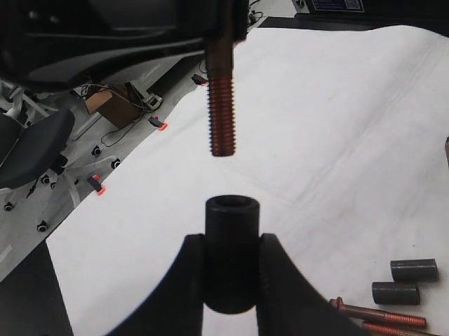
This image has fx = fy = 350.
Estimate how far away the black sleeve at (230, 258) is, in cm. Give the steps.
True span ≈ 3.6 cm
Endpoints: (230, 314), (232, 195)
Span in the image = √((232 − 230)² + (314 − 195)²) = 119 px
Depth = focal length × true span ÷ span in the image = 350 × 3.6 ÷ 119 = 10.6 cm
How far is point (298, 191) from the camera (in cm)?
39.7
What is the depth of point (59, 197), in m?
2.098
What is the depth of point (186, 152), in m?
0.561
